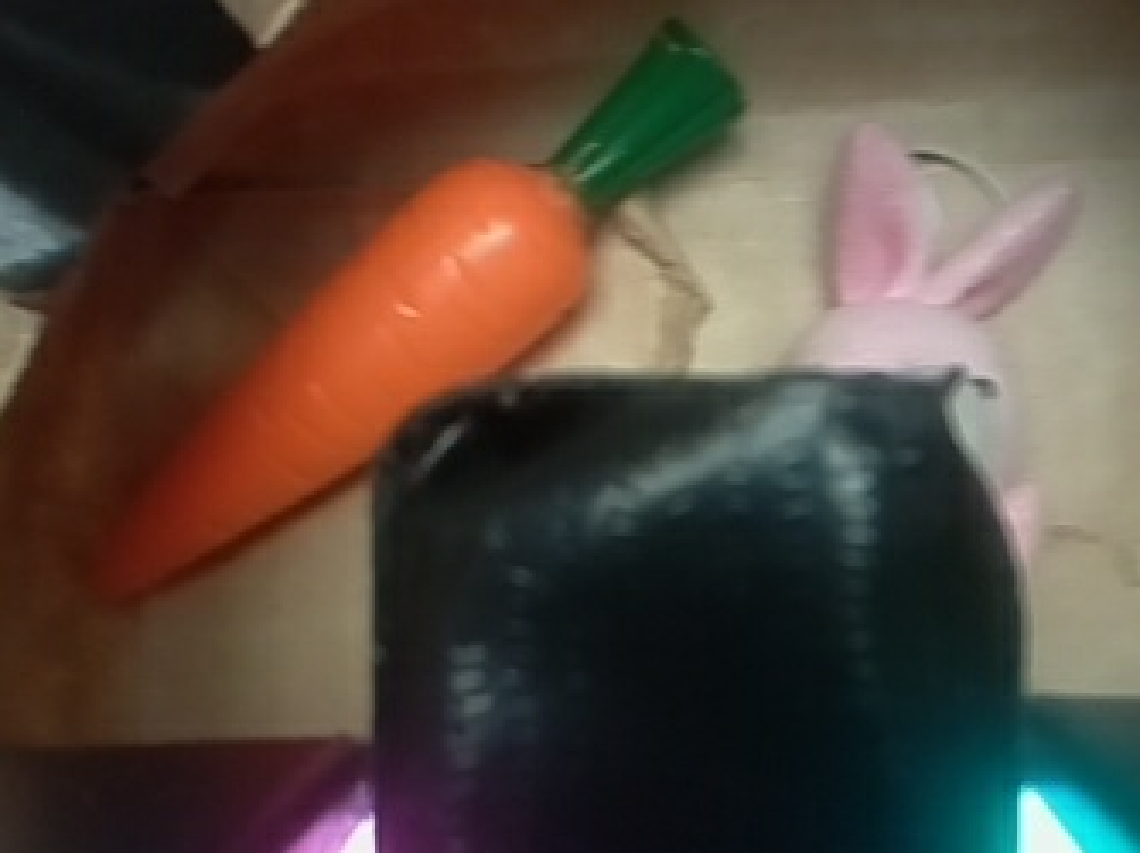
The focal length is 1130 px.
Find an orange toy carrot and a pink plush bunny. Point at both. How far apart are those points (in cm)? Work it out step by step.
Orange toy carrot: pixel (380, 359), depth ~ 17.0 cm
Pink plush bunny: pixel (930, 298), depth ~ 17.5 cm
Offset in the image plane ~ 8.5 cm
Depth offset = 17.5 - 17.0 = 0.5 cm
Distance = sqrt(offset in the image plane**2 + depth offset**2) = sqrt(8.5**2 + 0.5**2) = 8.5 cm
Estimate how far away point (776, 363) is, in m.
0.188
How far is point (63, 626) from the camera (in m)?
0.186
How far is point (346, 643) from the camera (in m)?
0.186
